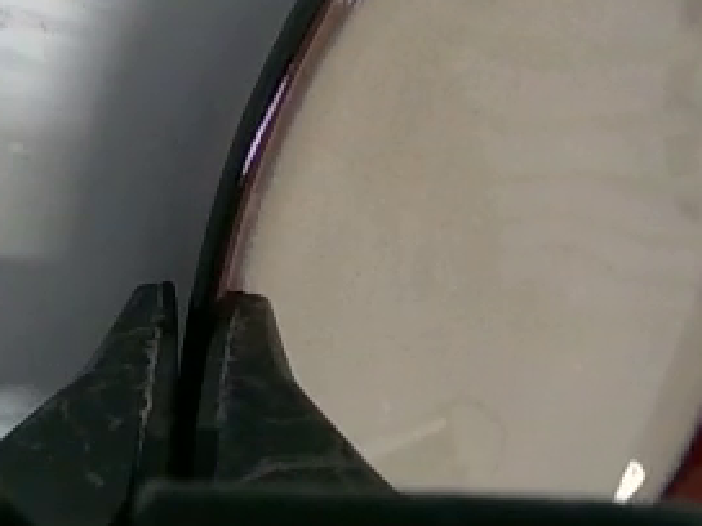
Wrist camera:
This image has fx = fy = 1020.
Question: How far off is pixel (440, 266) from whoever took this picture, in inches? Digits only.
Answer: 7.4

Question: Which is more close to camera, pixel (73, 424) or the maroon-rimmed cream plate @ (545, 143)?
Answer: pixel (73, 424)

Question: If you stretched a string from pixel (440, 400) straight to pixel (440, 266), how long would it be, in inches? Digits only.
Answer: 1.1

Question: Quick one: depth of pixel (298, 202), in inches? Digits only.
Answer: 6.2

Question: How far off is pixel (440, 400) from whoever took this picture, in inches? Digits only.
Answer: 7.8

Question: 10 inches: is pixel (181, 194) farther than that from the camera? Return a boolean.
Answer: false

